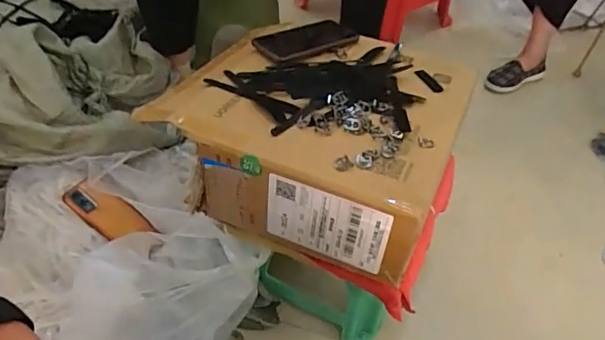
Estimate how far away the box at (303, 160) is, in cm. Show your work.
Opposite edges: (135, 110), (430, 207)
Real size ≈ 45.2 cm
Size in pixels = sqrt((430 - 135)^2 + (207 - 110)^2) = 311 px
Focal length ≈ 480 px
Distance = focal length * real size / size in pixels = 480 * 45.2 / 311 = 69.8 cm
